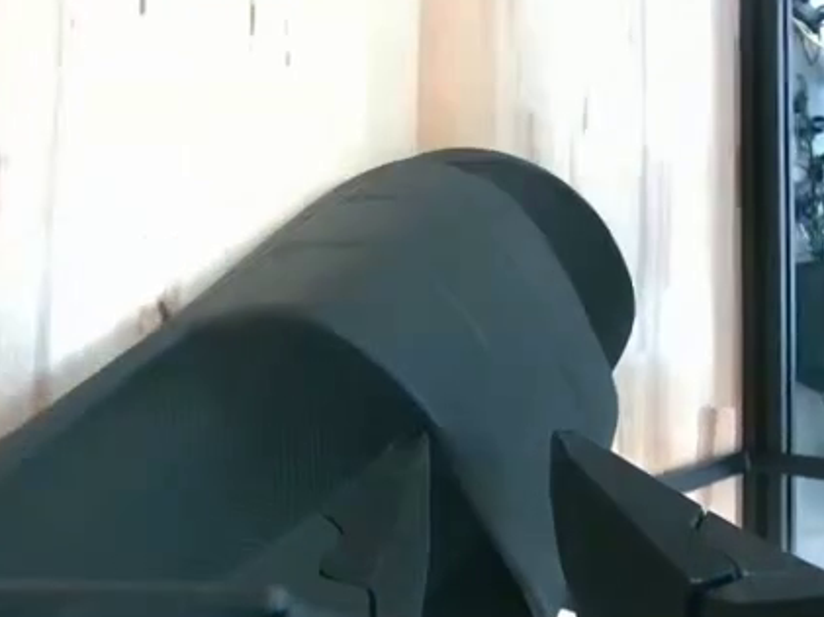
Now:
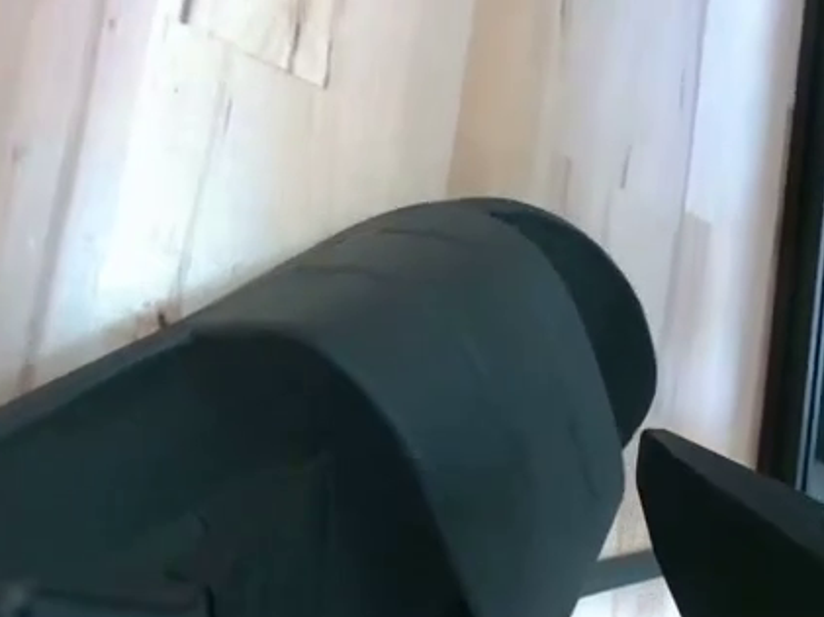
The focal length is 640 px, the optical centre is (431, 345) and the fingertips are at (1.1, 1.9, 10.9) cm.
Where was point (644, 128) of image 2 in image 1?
[599, 67]
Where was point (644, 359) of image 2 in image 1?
[626, 298]
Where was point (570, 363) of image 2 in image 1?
[558, 303]
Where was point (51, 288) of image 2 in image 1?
[52, 292]
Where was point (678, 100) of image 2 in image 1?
[627, 32]
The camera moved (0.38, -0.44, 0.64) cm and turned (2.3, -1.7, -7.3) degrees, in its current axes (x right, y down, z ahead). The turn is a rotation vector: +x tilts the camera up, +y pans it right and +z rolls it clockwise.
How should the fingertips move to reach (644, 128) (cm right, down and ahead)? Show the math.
In image 1: (599, 67)
Lens distortion: small
With the camera's turn undone = (599, 67) rotated by (-2.3, 1.7, 7.3) degrees = (649, 119)
Shift in y = 119 − 128 = -9 px, too small to triangulate
Depth ≈ 25.7 cm
Right of the camera ≈ 8.7 cm
Down from the camera ≈ -8.8 cm
From the fingertips = (right, down, depth) − fingertips = (8.7, -8.8, 25.7) − (1.1, 1.9, 10.9) = (7.6, -10.7, 14.8) cm
If I closed now, would that point be between the fingertips? no
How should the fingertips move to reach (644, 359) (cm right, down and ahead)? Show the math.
In image 1: (626, 298)
Lens distortion: small
With the camera's turn undone = (626, 298) rotated by (-2.3, 1.7, 7.3) degrees = (649, 350)
Shift in y = 350 − 359 = -9 px, too small to triangulate
Depth ≈ 20.5 cm
Right of the camera = (x − centre x) × depth ÷ focal length = (644 − 431) × 20.5 ÷ 640 = 6.8 cm
Down from the camera = (y − centre y) × depth ÷ focal length = (359 − 345) × 20.5 ÷ 640 = 0.4 cm
From the fingertips = (right, down, depth) − fingertips = (6.8, 0.4, 20.5) − (1.1, 1.9, 10.9) = (5.7, -1.5, 9.6) cm
If I closed now, would that point be between the fingertips? no
